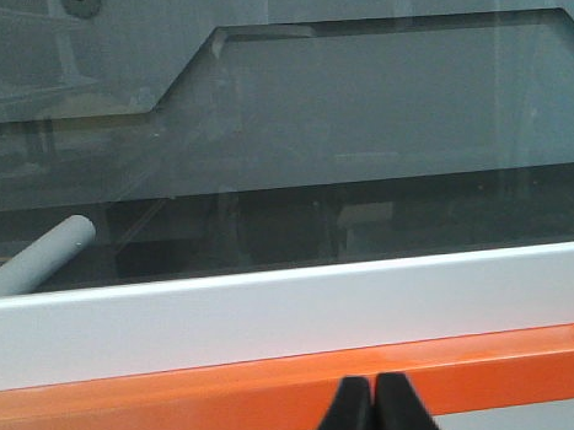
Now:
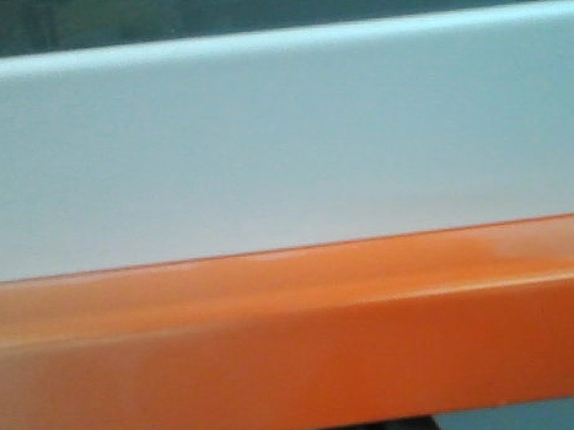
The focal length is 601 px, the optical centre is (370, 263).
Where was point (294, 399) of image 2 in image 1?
[308, 410]
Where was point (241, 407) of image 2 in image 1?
[287, 412]
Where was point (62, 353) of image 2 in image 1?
[219, 389]
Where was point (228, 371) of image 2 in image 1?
[282, 397]
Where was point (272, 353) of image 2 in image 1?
[300, 390]
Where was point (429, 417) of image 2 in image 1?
on the gripper
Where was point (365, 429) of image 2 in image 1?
on the gripper
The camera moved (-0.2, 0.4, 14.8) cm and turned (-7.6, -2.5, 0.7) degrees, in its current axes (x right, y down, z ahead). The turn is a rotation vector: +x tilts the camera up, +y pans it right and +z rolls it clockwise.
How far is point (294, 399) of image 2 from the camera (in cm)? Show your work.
In image 1: (308, 410)
Lens distortion: small
Corrected for the turn = (308, 410) rotated by (7.6, 2.5, -0.7) degrees = (337, 328)
Shift in y = 328 − 399 = -71 px
Pixels from centre = 328 − 263 = 65 px
Depth = (focal length × move down − pixels from centre × move ahead) / shift = (601 × 0.4 − 65 × 14.8) / (-71) = (240.4 − 962) / (-71) = -721.6 / (-71) = 10.2 cm
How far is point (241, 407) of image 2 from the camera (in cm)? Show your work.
In image 1: (287, 412)
Lens distortion: small
Corrected for the turn = (287, 412) rotated by (7.6, 2.5, -0.7) degrees = (317, 330)
Shift in y = 330 − 407 = -77 px
Pixels from centre = 330 − 263 = 67 px
Depth = (focal length × move down − pixels from centre × move ahead) / shift = (601 × 0.4 − 67 × 14.8) / (-77) = (240.4 − 991.6) / (-77) = -751.2 / (-77) = 9.8 cm
